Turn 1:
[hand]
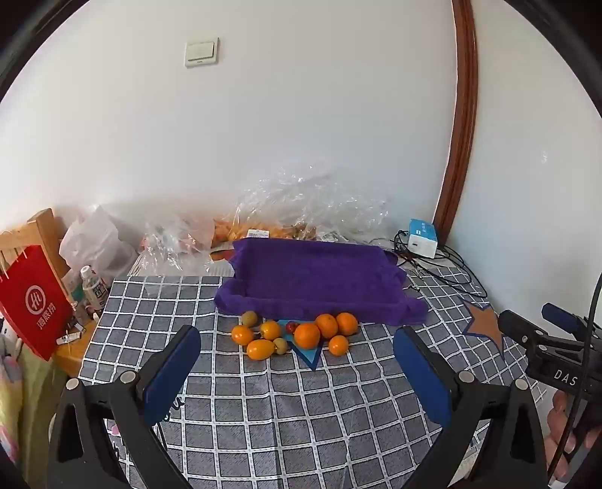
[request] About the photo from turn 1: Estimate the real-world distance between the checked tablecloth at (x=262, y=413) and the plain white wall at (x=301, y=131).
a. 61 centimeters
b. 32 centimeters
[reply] a.
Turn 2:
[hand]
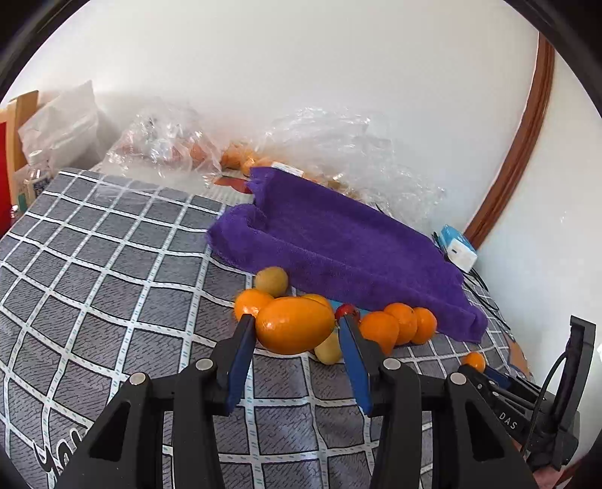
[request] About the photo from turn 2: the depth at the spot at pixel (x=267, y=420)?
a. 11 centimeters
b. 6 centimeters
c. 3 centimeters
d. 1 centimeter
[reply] a.
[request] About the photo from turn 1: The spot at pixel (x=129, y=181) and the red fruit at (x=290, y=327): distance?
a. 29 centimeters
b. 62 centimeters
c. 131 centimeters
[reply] b.
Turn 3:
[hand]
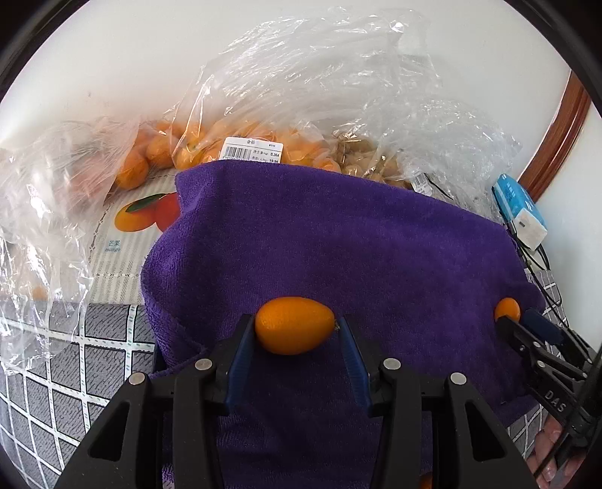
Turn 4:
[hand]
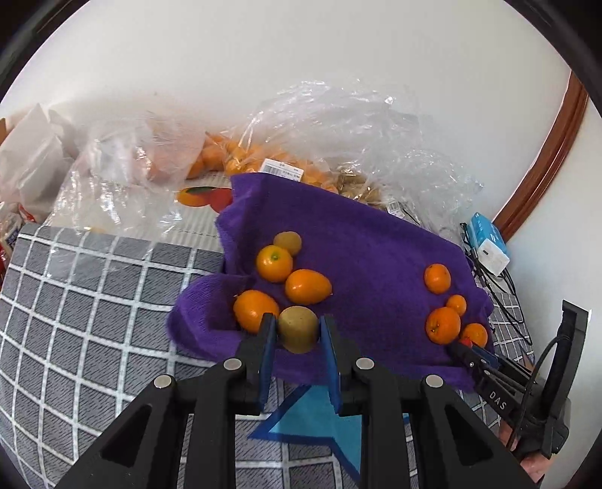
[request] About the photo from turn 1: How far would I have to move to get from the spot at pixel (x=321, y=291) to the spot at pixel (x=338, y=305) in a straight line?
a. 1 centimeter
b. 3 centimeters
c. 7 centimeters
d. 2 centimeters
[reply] c.
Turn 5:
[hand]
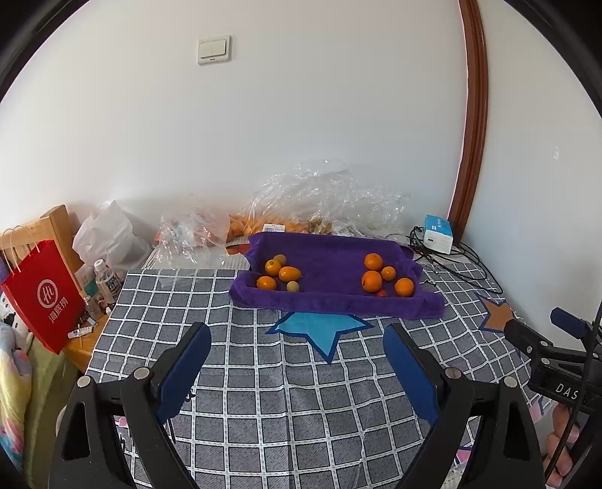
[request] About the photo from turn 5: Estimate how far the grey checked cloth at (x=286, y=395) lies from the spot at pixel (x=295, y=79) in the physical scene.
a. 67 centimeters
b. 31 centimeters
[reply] a.
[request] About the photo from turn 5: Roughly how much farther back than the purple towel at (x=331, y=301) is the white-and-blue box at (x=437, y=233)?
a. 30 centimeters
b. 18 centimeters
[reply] b.
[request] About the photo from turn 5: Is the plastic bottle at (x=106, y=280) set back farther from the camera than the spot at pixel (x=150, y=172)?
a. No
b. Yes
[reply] a.
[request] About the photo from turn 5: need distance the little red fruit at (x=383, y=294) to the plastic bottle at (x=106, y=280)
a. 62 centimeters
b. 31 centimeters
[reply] a.
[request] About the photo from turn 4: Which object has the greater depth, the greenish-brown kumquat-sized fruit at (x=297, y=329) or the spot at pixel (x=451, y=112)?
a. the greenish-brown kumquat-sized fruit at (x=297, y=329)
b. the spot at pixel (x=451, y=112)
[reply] b.
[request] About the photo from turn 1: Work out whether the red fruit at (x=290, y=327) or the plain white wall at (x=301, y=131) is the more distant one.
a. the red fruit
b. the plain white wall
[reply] b.
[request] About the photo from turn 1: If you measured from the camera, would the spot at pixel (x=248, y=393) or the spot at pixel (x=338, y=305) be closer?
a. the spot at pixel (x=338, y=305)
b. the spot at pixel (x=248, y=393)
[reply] b.
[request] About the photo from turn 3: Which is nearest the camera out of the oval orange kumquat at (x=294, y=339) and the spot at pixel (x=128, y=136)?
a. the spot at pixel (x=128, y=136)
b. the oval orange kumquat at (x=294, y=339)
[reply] b.
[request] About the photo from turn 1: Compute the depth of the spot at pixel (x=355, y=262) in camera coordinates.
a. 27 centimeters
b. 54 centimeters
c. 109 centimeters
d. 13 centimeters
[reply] b.
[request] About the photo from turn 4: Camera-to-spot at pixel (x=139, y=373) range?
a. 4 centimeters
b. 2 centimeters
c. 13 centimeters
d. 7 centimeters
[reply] c.
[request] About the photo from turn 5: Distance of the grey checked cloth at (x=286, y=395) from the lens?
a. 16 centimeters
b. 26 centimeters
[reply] b.
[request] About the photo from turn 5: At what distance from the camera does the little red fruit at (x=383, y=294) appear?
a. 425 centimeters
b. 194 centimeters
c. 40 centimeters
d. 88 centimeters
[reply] c.
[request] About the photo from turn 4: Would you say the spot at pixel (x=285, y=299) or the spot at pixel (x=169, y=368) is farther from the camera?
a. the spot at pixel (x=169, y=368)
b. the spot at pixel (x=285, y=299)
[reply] b.
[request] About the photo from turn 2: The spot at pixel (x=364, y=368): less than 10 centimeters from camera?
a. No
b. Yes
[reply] b.
